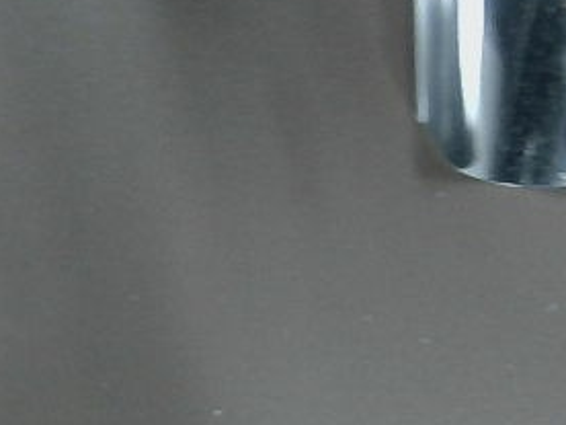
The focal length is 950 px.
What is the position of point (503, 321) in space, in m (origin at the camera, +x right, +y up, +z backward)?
(0.067, -0.033, -0.298)

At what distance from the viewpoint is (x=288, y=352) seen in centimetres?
29.6

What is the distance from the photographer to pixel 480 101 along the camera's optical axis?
0.28m

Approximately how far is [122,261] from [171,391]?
0.04 m

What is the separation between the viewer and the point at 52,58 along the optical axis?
0.960 ft

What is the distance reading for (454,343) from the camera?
29.8 centimetres

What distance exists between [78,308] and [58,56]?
0.08m

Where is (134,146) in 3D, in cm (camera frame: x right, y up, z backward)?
(-4.7, 2.1, -29.4)

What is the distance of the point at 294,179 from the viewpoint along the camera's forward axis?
0.30 m

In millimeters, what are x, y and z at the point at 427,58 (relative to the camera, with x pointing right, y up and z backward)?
(43, 46, -287)

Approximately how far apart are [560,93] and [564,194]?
0.03 metres

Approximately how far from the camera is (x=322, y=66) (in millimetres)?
296

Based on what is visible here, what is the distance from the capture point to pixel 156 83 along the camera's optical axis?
294 mm

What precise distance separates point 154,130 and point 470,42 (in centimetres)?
9.8

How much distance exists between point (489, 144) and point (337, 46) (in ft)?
0.18

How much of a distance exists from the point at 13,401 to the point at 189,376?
0.184 ft

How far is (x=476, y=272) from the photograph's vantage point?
298 mm

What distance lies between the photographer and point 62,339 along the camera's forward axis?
0.29 meters
